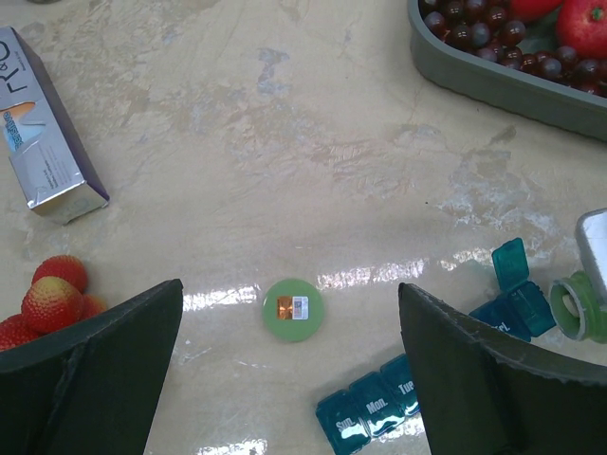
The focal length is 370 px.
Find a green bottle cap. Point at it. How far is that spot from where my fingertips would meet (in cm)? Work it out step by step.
Where the fingertips would meet: pixel (289, 291), depth ≈ 14.8 cm
Green bottle cap: pixel (294, 307), depth ≈ 29.2 cm
Forward = object depth - fingertip depth = 29.2 - 14.8 = 14.4 cm
Right of the fingertips ≈ -0.4 cm
Down from the fingertips ≈ 3.6 cm
Straight-line distance = √(forward² + right² + down²) = √(14.4² + (-0.4)² + 3.6²) = 14.8 cm
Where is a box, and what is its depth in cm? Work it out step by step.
Location: (62, 187)
Opposite edges: (5, 140), (65, 110)
Apparent size = √((65 - 5)² + (140 - 110)²) = 67 px
Real size ≈ 5.6 cm
Depth = focal length · real size / apparent size = 370 · 5.6 / 67 = 30.9 cm
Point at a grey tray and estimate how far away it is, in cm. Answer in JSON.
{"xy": [561, 106], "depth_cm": 31.3}
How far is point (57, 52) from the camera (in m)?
0.379
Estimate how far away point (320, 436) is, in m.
0.283
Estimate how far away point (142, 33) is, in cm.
38.6
